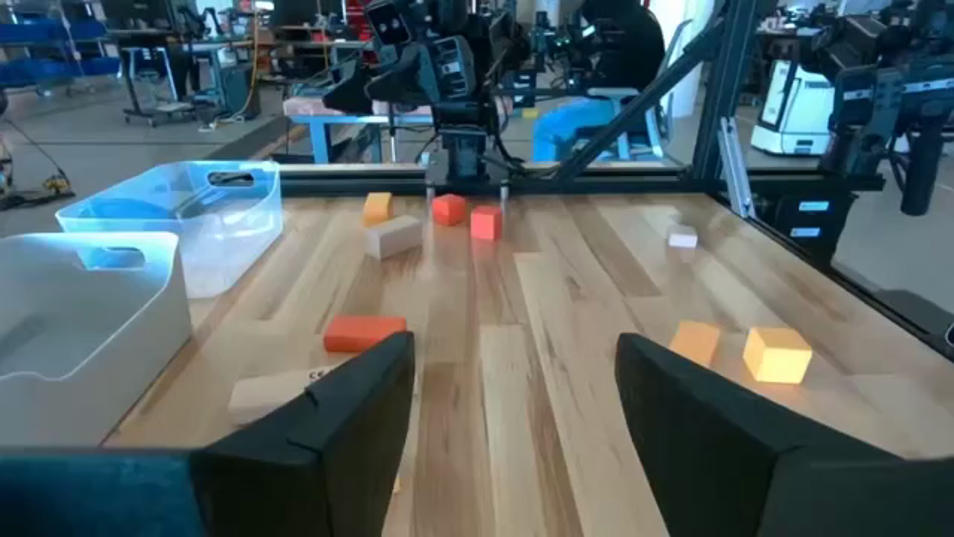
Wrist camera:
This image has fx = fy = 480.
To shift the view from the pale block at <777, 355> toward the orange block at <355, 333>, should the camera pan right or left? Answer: left
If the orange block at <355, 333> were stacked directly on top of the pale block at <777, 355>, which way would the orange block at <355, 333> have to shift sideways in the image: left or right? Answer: right
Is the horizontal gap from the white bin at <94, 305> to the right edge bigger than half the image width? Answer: yes
